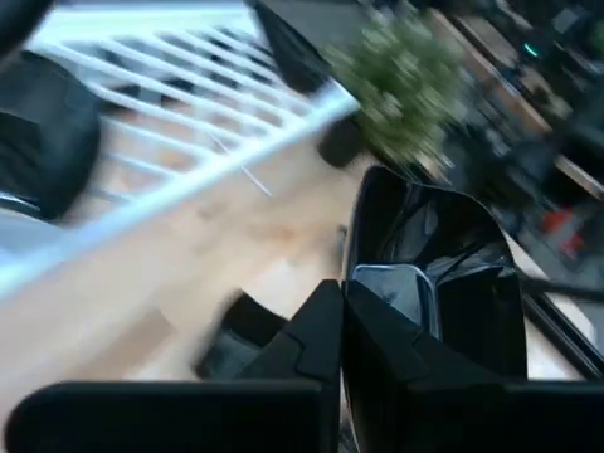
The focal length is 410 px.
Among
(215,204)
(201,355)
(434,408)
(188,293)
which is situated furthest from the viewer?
(215,204)

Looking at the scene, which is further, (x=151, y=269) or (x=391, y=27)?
(x=391, y=27)

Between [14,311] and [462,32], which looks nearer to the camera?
[14,311]

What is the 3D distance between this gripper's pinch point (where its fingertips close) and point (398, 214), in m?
0.04

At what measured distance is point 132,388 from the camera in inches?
1.37

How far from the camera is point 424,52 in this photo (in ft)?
1.56

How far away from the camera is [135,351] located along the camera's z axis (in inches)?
12.35

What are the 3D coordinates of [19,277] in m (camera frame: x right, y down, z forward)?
(-0.111, 0.020, 0.159)

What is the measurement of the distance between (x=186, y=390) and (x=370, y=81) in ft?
1.65

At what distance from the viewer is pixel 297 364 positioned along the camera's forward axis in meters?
0.06

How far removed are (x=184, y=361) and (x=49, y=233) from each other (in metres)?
0.19

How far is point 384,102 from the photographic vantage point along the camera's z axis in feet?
1.58

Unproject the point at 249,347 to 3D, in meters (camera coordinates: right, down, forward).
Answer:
(-0.046, 0.108, 0.362)

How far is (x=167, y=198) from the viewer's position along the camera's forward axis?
0.22 m

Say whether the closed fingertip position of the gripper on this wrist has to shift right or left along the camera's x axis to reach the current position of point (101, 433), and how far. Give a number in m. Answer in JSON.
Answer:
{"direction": "left", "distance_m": 0.029}

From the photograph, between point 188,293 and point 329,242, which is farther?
point 329,242

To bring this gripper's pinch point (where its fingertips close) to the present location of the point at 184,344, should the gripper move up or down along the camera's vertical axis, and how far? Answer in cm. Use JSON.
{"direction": "down", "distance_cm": 7.8}

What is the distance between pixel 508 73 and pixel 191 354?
2015 mm

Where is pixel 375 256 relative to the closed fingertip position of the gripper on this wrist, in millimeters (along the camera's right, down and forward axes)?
(13, -10, 25)

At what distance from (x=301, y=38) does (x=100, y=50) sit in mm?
174

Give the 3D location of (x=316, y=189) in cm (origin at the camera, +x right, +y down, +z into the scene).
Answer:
(2.0, -5.1, 56.2)

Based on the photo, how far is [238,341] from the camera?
35.9 cm

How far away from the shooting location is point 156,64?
0.965ft

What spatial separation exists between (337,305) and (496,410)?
0.05 meters

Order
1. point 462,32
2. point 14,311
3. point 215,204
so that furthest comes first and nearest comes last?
point 462,32, point 215,204, point 14,311

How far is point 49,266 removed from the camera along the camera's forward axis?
0.554 feet

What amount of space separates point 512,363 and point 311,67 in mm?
299
